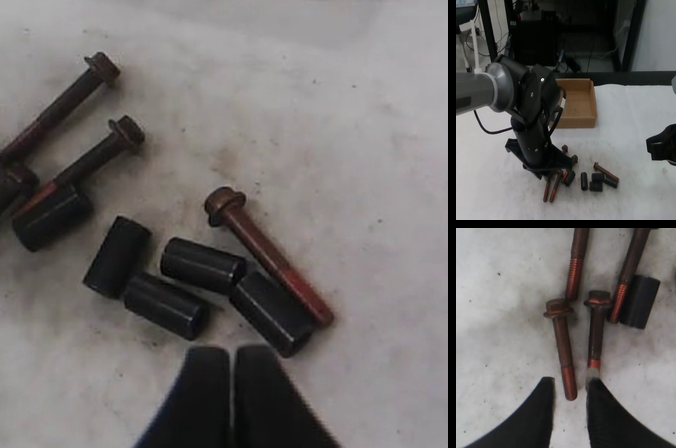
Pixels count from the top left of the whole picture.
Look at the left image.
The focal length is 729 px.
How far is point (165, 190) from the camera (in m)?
0.34
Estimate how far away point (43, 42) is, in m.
0.39
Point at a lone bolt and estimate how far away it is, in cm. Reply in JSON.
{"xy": [267, 251], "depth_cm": 30.6}
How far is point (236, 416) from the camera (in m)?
0.10
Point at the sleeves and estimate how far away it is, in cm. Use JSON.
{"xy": [163, 282], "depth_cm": 31.3}
